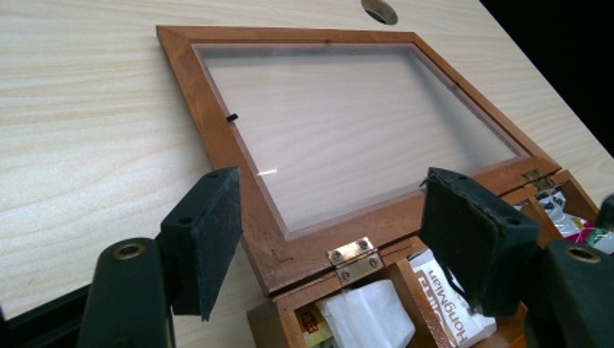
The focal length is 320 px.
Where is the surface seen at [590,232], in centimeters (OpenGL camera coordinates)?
(20.5, -4.2, -22.6)

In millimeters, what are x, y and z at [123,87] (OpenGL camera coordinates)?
(-116, 55, -197)

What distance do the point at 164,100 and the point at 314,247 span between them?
0.140m

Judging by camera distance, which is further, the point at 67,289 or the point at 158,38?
the point at 158,38

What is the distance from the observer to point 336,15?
0.329m

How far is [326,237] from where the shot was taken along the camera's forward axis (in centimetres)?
14.6

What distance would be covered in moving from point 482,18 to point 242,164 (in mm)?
495

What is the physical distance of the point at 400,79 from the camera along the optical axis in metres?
0.315

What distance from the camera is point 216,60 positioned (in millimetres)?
236

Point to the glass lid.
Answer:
(348, 122)

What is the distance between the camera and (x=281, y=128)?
0.228 m

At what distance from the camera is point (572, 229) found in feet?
0.716

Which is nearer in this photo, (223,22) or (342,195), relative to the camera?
(342,195)

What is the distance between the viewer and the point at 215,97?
0.184 metres

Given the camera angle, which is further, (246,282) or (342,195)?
(342,195)

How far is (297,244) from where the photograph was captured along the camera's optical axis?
0.460 ft

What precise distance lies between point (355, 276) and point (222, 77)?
0.170 m

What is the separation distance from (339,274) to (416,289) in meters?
0.039
